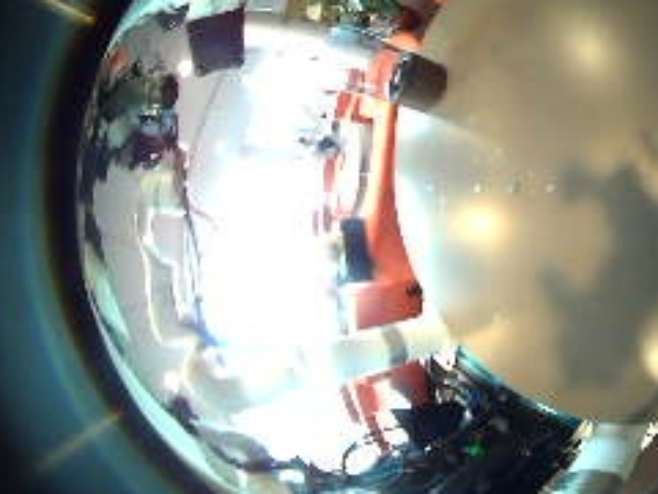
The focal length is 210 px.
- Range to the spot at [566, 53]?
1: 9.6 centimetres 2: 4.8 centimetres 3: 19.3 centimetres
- 2
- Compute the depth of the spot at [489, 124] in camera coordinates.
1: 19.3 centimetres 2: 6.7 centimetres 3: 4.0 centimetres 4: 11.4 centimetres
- 1
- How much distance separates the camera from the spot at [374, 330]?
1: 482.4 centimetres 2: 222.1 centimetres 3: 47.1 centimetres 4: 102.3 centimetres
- 3
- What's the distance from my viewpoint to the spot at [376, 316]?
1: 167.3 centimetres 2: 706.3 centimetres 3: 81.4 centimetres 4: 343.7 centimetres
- 1
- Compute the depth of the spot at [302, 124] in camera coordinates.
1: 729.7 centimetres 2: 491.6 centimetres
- 2
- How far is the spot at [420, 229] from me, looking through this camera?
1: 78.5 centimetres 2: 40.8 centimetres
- 2
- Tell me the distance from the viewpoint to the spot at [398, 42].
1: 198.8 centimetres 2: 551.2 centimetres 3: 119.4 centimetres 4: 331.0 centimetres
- 3
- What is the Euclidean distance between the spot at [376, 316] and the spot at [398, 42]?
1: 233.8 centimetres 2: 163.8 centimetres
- 1
